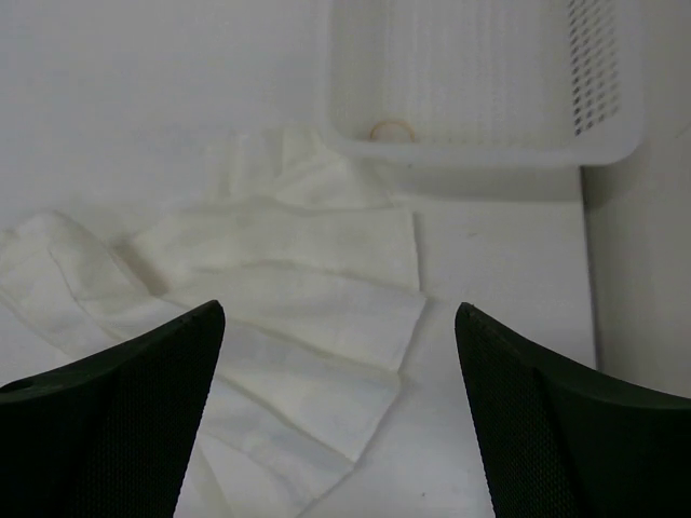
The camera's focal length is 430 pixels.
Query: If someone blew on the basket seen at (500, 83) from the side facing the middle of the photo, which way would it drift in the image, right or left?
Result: Right.
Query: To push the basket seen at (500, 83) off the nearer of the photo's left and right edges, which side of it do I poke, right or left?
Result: Left.
